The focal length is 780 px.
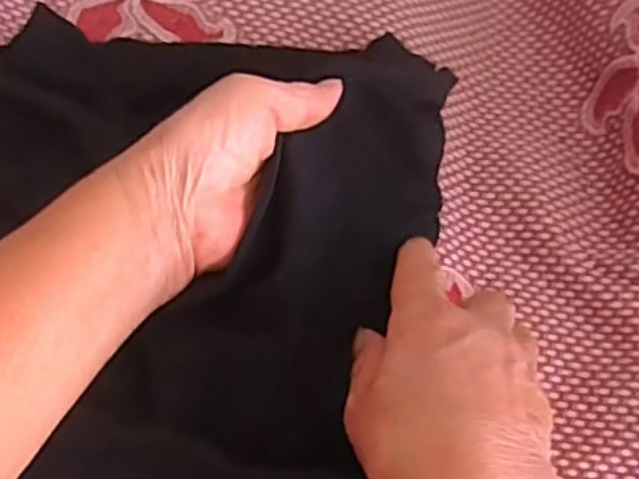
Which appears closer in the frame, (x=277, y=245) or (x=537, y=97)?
(x=277, y=245)

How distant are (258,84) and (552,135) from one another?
203 mm

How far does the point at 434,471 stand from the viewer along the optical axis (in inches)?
10.48

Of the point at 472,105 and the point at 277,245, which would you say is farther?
the point at 472,105

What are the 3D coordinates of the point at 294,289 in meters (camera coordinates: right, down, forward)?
(-0.012, 0.023, 0.347)

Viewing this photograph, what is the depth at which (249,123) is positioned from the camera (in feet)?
1.10

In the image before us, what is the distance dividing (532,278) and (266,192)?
6.42 inches

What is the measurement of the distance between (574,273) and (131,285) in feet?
0.79

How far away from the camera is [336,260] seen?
14.45 inches

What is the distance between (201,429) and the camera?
1.106ft

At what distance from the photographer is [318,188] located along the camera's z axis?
14.61 inches

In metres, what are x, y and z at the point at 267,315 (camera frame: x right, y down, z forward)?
(-0.024, 0.034, 0.344)

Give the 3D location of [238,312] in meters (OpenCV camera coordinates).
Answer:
(-0.036, 0.033, 0.342)

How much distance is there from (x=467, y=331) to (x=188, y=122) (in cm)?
14.1

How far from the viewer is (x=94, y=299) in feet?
0.96

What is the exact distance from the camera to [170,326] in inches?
13.12

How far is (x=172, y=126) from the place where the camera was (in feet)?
1.08

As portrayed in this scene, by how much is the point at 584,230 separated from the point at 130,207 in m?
0.25

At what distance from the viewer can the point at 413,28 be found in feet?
1.59

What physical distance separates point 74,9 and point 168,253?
19.1 centimetres
